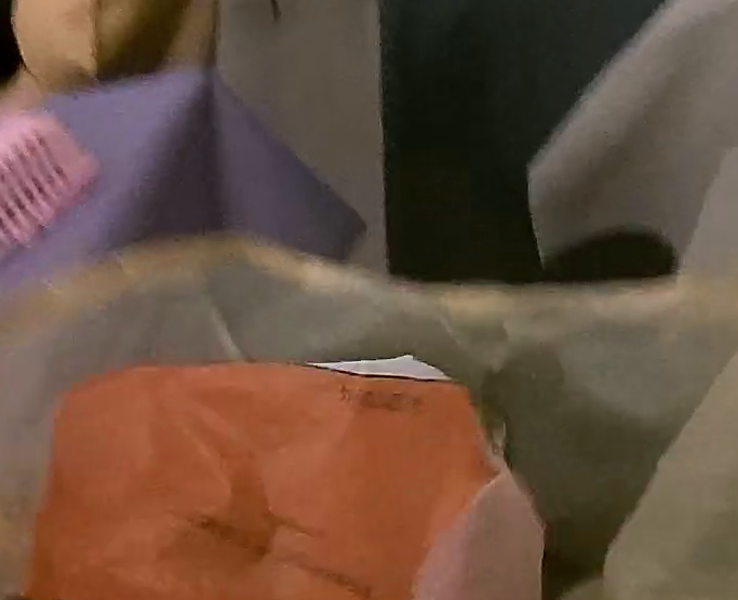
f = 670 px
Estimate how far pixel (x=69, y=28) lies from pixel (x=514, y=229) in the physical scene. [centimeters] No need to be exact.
36cm.

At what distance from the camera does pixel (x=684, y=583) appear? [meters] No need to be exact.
0.11m.

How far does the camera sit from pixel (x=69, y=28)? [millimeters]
446mm.

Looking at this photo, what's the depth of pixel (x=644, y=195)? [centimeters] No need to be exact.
33cm.

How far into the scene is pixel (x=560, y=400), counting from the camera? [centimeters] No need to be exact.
19cm.

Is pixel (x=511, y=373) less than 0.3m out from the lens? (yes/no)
Yes.

